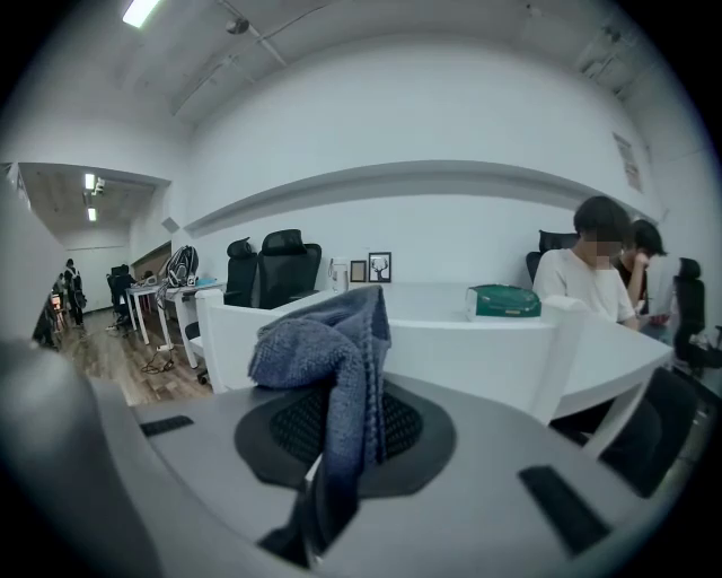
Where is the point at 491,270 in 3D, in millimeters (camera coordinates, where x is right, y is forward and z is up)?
(873, 913, 120)

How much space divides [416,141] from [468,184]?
0.428 metres

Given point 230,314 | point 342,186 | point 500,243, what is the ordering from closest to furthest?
point 230,314
point 500,243
point 342,186

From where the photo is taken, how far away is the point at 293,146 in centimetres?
101.8

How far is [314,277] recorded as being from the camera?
1.142 metres

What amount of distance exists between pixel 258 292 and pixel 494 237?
178.1 cm

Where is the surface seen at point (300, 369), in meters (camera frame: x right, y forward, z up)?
(-0.027, 0.080, -0.041)

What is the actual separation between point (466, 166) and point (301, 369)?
1.272 meters

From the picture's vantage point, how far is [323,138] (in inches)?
37.49

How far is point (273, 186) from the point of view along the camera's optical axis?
110.5 cm

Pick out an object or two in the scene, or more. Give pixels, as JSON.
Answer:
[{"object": "cloth", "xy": [335, 350]}, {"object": "rail", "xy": [475, 338]}]

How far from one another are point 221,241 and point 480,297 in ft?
7.114

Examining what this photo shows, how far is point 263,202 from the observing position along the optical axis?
133.0 cm

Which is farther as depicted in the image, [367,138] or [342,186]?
[342,186]

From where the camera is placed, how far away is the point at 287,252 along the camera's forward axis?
114.9cm

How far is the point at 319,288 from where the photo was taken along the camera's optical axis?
1268mm

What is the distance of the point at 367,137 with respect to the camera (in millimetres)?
875

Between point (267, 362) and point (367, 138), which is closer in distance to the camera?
point (267, 362)
